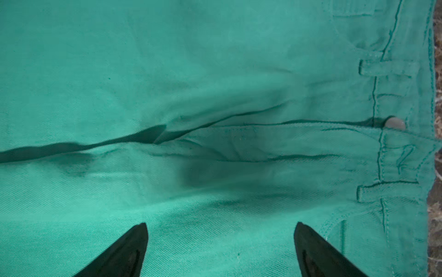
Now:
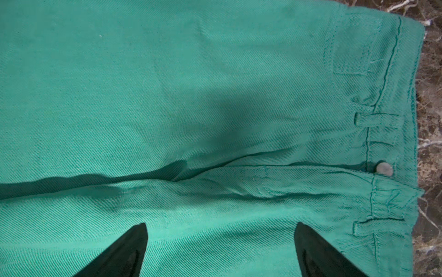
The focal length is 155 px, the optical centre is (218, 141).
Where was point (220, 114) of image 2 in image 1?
[202, 70]
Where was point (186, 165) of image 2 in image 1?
[165, 128]
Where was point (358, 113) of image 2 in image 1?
[363, 61]
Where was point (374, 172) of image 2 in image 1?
[382, 127]
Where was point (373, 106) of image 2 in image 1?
[382, 51]
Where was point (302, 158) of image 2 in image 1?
[298, 116]
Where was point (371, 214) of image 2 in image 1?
[378, 177]
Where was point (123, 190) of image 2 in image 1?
[94, 155]
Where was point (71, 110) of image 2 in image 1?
[38, 73]
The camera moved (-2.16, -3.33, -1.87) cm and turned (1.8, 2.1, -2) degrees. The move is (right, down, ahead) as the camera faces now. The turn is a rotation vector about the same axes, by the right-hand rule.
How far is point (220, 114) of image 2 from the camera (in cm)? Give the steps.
In image 1: (202, 70)
Lens distortion: small, but non-square pixels can throw off triangulation
Estimated depth ≈ 17.3 cm
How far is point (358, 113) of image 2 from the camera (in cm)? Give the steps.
In image 1: (363, 61)
Lens distortion: small, but non-square pixels can throw off triangulation
Estimated depth ≈ 17.5 cm
